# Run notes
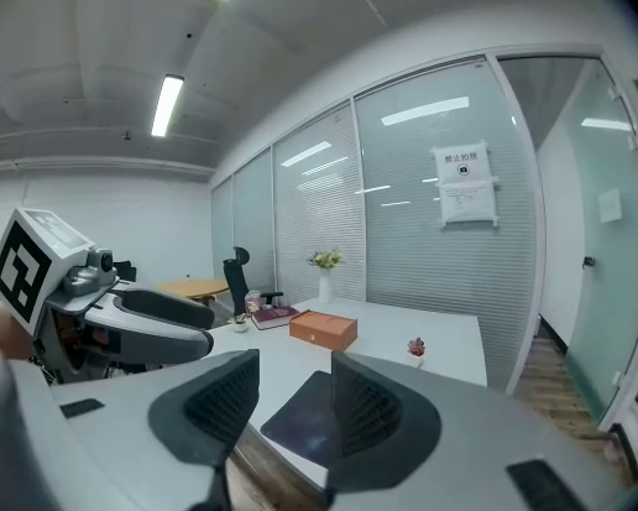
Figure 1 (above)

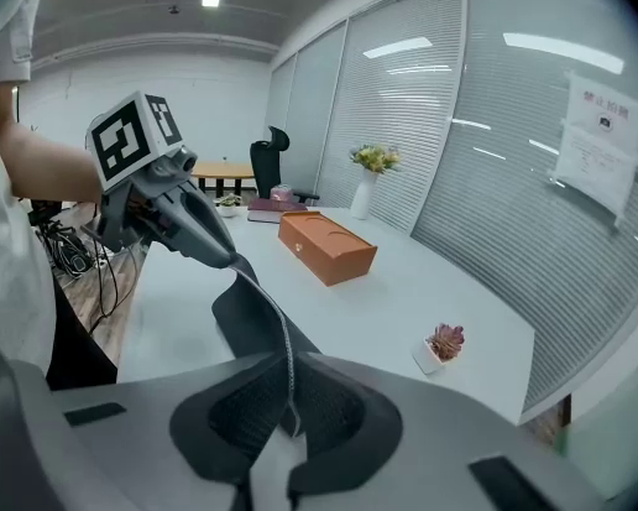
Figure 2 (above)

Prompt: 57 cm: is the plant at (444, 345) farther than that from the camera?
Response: no

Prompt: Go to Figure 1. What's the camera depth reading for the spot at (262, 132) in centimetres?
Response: 209.6

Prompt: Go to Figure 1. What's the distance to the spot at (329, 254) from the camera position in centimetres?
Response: 117.0

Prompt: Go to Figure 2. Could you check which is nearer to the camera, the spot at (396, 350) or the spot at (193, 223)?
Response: spot at (193, 223)

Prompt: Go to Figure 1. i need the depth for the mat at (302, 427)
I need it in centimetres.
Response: 29.9

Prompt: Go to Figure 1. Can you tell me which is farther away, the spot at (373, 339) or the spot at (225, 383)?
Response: spot at (373, 339)

